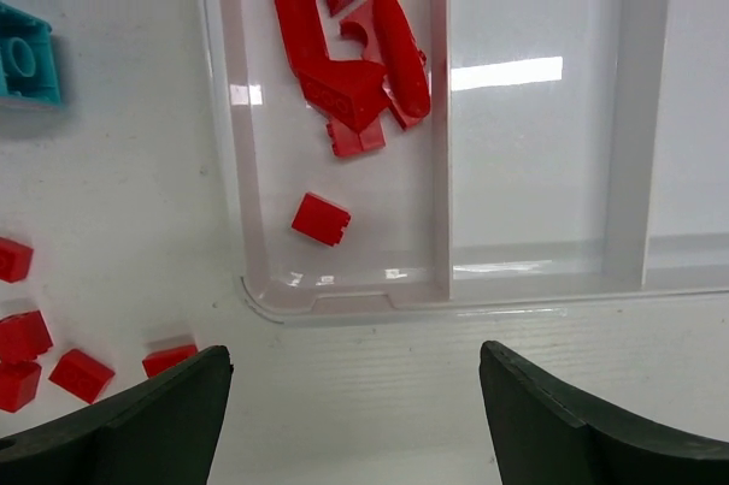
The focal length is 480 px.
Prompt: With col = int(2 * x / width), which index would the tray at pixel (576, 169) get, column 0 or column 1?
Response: Column 1

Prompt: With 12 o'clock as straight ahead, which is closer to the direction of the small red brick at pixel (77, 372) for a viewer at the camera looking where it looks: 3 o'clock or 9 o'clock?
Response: 9 o'clock

